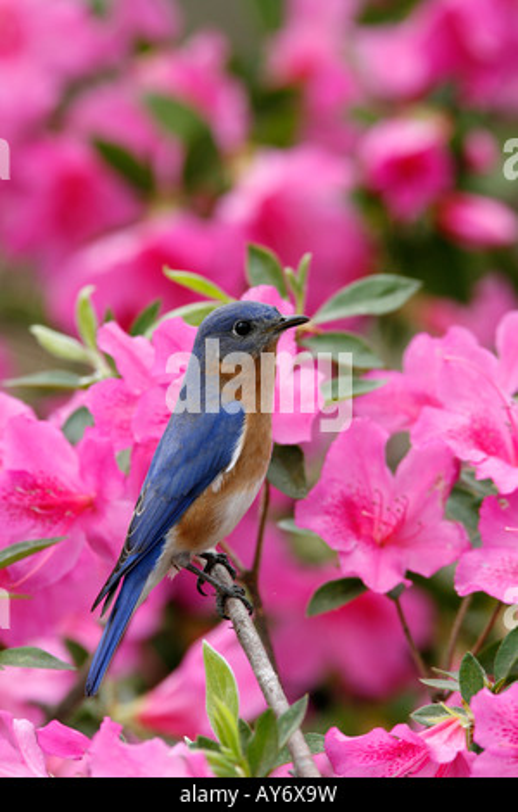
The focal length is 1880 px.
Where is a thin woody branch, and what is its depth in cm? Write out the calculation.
Pixel: (266, 676)
Endpoints: (216, 565), (311, 776)
Apparent size = √((311 - 216)² + (776 - 565)²) = 231 px
Real size ≈ 7.7 cm
Distance from the camera = focal length × real size / apparent size = 1880 × 7.7 / 231 = 62.7 cm
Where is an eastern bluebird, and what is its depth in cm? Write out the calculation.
Pixel: (197, 465)
Endpoints: (94, 693), (266, 306)
Apparent size = √((266 - 94)² + (693 - 306)²) = 424 px
Real size ≈ 16.9 cm
Distance from the camera = focal length × real size / apparent size = 1880 × 16.9 / 424 = 74.9 cm
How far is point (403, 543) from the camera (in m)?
0.708
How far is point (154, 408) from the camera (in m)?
0.721
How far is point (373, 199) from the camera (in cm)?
105.2
